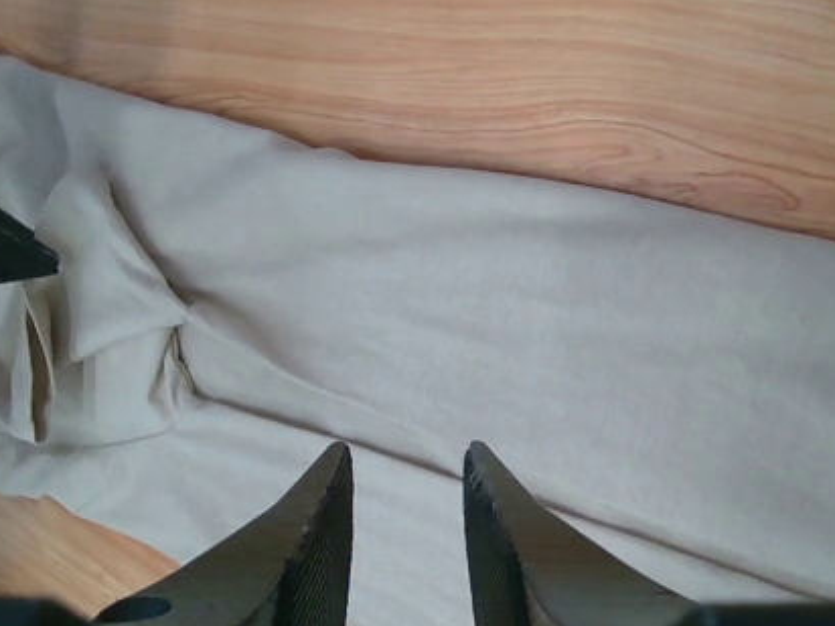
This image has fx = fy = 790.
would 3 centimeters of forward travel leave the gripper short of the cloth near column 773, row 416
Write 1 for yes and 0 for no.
1
